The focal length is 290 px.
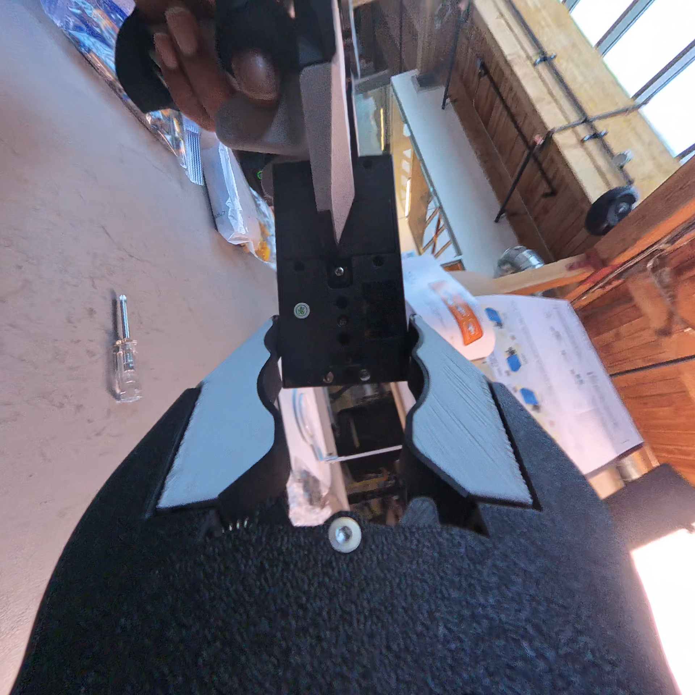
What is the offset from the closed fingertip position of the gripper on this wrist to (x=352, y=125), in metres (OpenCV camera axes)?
(0.003, -0.103, 0.002)

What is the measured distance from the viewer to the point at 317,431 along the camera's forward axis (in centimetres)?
47.5

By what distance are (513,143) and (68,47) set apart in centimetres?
519.2

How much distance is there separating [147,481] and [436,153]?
5.782 meters

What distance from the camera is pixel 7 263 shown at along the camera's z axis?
117 mm

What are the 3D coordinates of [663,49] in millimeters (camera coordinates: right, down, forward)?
(2965, -2792, 2734)

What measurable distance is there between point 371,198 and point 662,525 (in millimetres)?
615

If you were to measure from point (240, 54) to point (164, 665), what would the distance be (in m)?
0.174

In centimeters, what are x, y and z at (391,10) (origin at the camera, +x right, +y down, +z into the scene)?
(74.3, -573.6, 496.6)

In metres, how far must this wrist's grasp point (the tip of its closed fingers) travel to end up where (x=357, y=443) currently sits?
2.391

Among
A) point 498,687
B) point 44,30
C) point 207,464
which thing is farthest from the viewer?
point 44,30

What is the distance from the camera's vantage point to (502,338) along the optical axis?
0.448m

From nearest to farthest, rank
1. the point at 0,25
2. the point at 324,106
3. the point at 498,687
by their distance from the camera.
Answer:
the point at 498,687 < the point at 324,106 < the point at 0,25

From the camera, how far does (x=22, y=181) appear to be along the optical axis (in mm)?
131

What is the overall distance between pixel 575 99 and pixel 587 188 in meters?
1.074

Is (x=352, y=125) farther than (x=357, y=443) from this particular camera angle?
No

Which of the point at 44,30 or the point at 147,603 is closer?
the point at 147,603

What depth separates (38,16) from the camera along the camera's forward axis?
0.163 metres

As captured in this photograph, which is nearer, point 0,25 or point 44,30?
point 0,25

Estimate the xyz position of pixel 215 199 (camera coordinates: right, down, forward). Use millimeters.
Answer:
(-143, -160, 316)

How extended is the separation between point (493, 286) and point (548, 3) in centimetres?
525.0

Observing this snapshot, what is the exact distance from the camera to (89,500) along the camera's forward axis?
0.404 feet

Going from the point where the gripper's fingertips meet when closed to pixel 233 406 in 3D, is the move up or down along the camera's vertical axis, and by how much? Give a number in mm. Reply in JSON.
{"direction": "down", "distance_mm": 31}

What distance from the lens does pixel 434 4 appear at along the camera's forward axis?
4.161 metres

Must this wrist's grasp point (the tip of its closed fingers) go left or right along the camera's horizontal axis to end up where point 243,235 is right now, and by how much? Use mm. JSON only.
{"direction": "left", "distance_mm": 115}

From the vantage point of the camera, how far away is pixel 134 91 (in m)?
0.150

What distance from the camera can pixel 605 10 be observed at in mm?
3091
